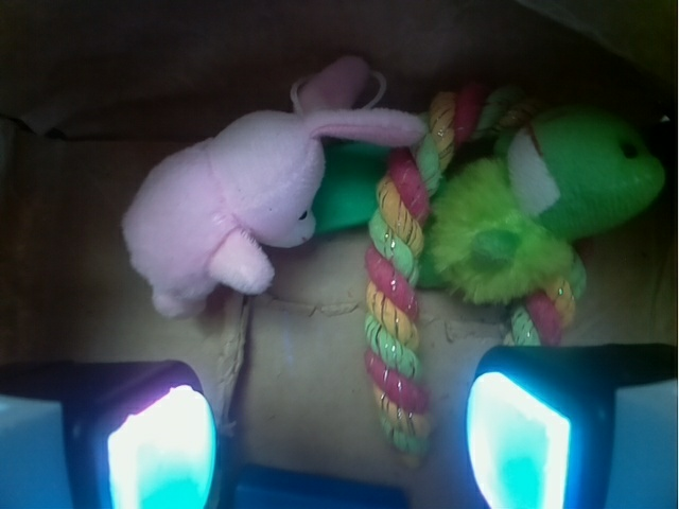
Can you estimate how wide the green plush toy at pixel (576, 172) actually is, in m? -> about 0.038 meters
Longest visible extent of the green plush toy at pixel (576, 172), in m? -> about 0.072 meters
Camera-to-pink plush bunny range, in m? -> about 0.093 meters
